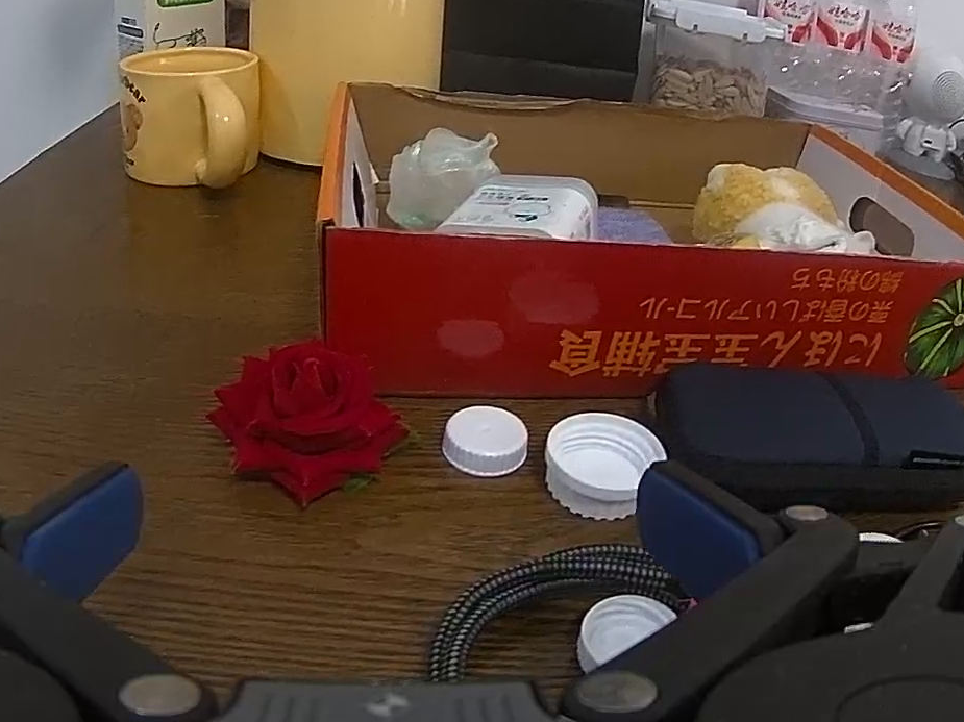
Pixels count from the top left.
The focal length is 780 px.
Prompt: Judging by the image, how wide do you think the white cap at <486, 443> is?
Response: 29 mm.

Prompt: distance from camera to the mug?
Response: 464 mm.

